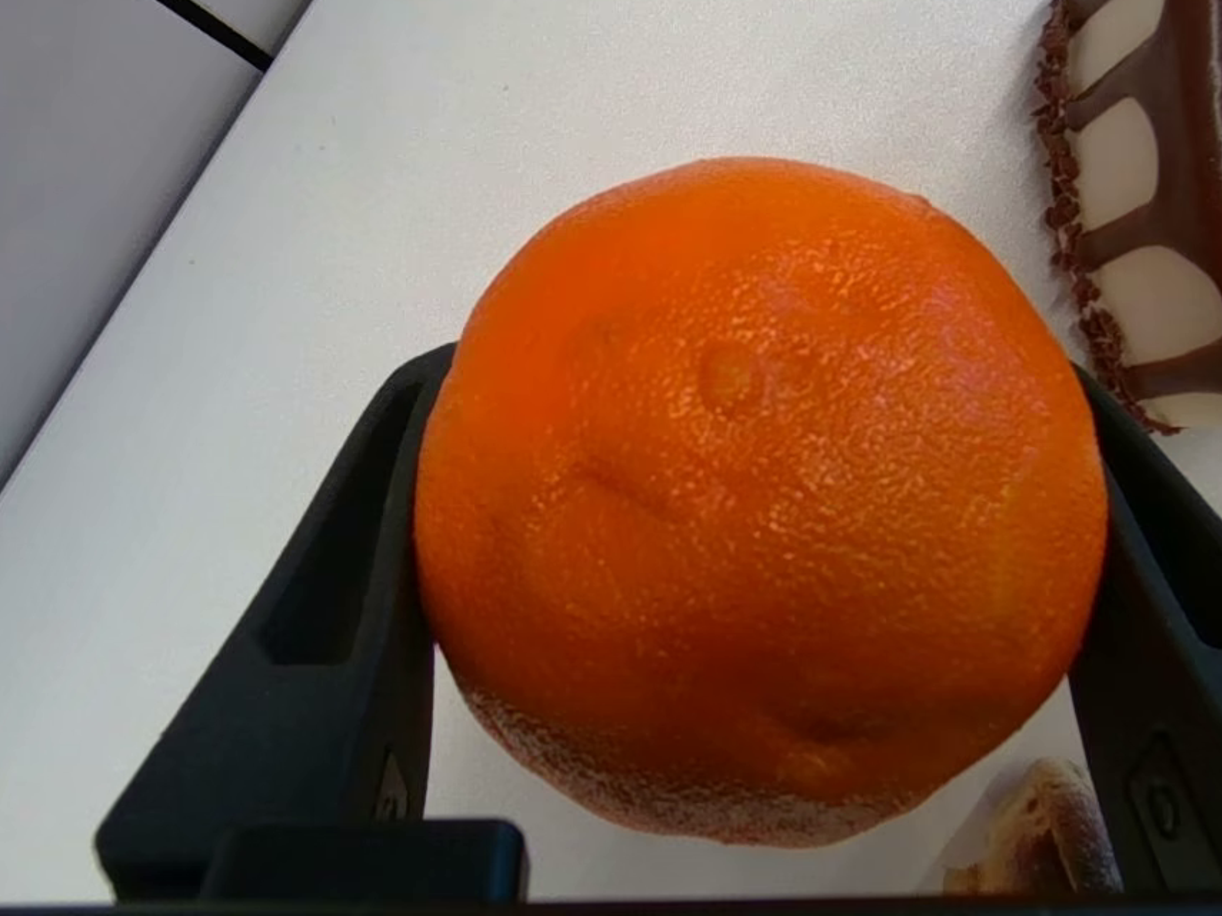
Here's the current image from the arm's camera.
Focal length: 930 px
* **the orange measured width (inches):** 2.5
